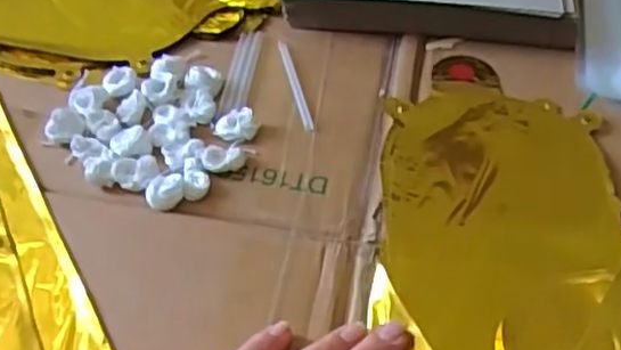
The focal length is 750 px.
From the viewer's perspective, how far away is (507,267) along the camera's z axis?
0.387 meters

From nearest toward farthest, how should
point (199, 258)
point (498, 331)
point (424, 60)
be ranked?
point (498, 331) → point (199, 258) → point (424, 60)

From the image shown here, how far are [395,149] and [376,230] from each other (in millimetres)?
60

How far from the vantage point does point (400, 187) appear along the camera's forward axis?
0.425 meters

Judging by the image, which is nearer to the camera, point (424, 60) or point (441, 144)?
point (441, 144)

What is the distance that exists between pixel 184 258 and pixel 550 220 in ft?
0.645

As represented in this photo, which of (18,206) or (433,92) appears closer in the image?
(18,206)

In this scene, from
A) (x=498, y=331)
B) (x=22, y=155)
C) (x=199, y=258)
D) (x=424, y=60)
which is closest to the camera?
(x=498, y=331)

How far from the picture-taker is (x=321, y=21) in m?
0.523

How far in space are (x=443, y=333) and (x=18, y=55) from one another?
0.339 m

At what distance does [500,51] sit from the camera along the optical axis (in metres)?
0.498

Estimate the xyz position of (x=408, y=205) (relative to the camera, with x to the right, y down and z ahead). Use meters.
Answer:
(0.054, 0.017, 0.415)

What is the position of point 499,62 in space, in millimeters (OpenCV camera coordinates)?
(123, -74, 493)

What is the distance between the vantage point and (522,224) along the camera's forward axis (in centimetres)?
40.5

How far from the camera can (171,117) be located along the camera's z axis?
0.459 m

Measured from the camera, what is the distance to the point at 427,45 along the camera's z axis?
509 millimetres

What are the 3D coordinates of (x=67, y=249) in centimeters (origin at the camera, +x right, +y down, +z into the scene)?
(-12.9, 3.9, 40.1)

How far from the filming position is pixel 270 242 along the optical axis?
40.7 centimetres

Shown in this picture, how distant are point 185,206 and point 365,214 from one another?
0.330 feet

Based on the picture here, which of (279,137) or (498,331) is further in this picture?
(279,137)

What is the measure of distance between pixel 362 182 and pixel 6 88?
0.242 m

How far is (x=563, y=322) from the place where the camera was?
14.26 inches

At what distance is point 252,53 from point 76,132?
128mm
